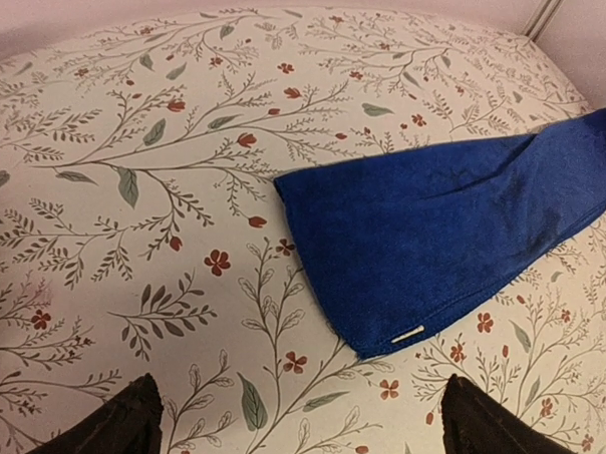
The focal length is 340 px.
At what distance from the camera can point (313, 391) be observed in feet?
0.611

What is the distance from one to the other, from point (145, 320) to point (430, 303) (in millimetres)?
186

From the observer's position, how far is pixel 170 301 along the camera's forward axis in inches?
7.71

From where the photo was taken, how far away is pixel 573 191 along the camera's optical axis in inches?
12.45

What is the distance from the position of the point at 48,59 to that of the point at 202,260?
313 millimetres

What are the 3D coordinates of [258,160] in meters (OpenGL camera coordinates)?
(-0.034, 0.051, -0.257)

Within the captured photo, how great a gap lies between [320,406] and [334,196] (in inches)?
5.63

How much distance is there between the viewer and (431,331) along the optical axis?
21.3 centimetres

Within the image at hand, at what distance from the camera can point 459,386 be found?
0.085 m

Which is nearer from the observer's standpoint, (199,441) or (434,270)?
(199,441)

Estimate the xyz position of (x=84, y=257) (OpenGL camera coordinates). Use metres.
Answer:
(-0.146, -0.020, -0.197)

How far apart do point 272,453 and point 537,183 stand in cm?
34.8

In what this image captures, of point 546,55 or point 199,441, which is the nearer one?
point 199,441

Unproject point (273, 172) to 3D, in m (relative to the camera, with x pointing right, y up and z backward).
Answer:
(-0.022, 0.041, -0.253)

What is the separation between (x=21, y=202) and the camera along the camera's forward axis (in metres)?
0.203

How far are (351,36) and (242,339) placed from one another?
36.2 cm

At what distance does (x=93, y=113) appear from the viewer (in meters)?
0.253

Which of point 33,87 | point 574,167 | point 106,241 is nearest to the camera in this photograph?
point 106,241

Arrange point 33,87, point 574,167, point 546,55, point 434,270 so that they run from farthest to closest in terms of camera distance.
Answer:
point 546,55 → point 574,167 → point 33,87 → point 434,270

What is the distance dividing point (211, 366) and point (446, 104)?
34.2 cm

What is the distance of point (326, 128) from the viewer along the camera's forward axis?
0.285m

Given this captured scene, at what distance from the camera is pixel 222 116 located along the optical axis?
27.2 centimetres

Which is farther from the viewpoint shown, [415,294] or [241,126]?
[241,126]
